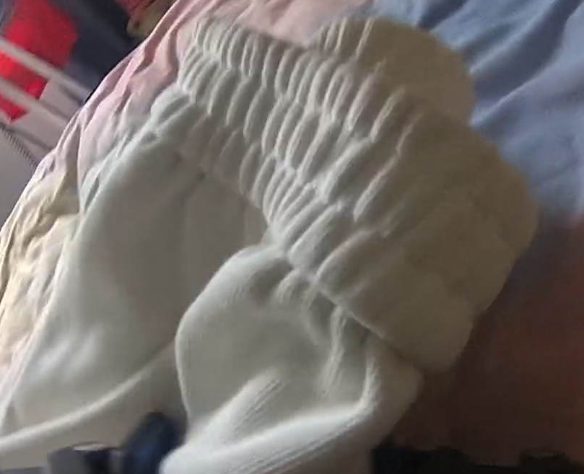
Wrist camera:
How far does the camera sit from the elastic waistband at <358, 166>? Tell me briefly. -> About 10.6cm from the camera.
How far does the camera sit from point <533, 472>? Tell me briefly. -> About 7.8cm from the camera.
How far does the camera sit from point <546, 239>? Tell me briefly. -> About 15.4cm from the camera.
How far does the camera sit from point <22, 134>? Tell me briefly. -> About 114.4cm from the camera.
